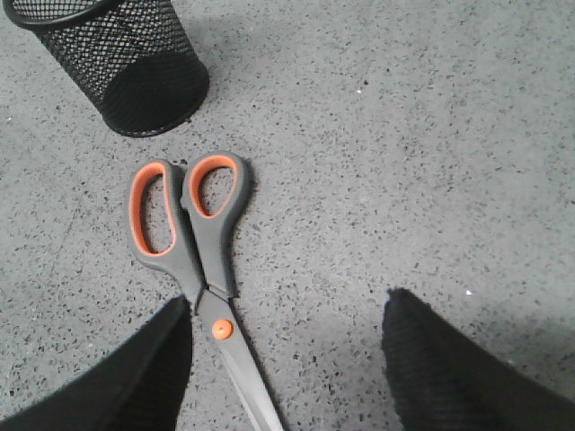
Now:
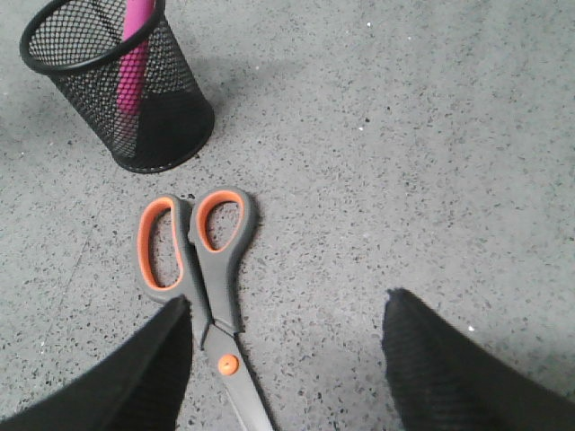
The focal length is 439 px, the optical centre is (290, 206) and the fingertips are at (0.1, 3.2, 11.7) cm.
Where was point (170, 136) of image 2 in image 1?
[162, 100]
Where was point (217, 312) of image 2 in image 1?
[211, 278]
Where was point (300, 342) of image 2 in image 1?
[295, 307]
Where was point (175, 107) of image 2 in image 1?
[168, 69]
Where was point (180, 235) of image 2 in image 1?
[172, 201]
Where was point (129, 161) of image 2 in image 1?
[120, 124]
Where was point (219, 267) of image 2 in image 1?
[213, 232]
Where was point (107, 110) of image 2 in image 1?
[96, 71]
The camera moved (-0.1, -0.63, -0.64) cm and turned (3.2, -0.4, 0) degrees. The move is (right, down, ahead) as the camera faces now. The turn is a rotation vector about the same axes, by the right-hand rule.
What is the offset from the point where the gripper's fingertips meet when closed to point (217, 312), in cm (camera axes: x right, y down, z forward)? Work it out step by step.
Same point in image 1: (211, 278)
Lens distortion: small
With the camera's turn undone = (211, 278) rotated by (-3.2, 0.4, 0) degrees = (213, 303)
Parallax in y = 303 - 312 = -9 px, too small to triangulate
Estimated depth ≈ 23.7 cm
Right of the camera = (x - centre x) × depth / focal length = (217 - 290) × 23.7 / 439 = -3.9 cm
Down from the camera = (y - centre y) × depth / focal length = (312 - 206) × 23.7 / 439 = 5.7 cm
From the fingertips = (right, down, depth) - fingertips = (-3.9, 5.7, 23.7) - (0.1, 3.2, 11.7) = (-4.0, 2.5, 12.0) cm
Between the fingers? no
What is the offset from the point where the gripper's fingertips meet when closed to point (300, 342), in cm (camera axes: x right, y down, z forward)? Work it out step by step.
Same point in image 1: (295, 307)
Lens distortion: small
With the camera's turn undone = (295, 307) rotated by (-3.2, 0.4, 0) degrees = (298, 333)
Parallax in y = 333 - 342 = -9 px, too small to triangulate
Estimated depth ≈ 22.7 cm
Right of the camera = (x - centre x) × depth / focal length = (300 - 290) × 22.7 / 439 = 0.5 cm
Down from the camera = (y - centre y) × depth / focal length = (342 - 206) × 22.7 / 439 = 7.0 cm
From the fingertips = (right, down, depth) - fingertips = (0.5, 7.0, 22.7) - (0.1, 3.2, 11.7) = (0.4, 3.8, 11.0) cm
Between the fingers? no
